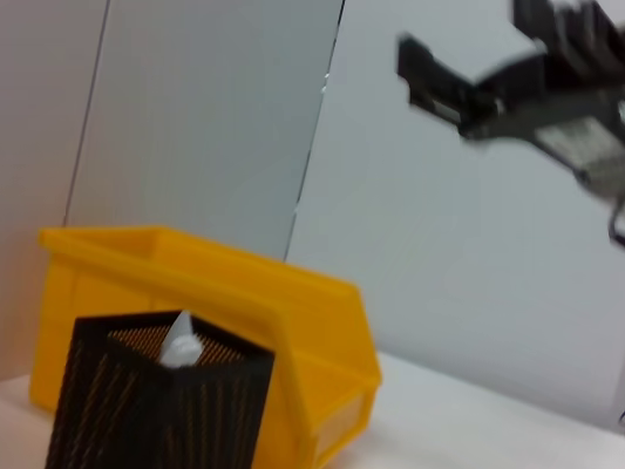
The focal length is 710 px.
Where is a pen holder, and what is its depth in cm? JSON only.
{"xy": [135, 419], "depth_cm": 30.8}
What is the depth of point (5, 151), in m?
0.479
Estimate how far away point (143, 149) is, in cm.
60.1
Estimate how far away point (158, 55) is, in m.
0.593
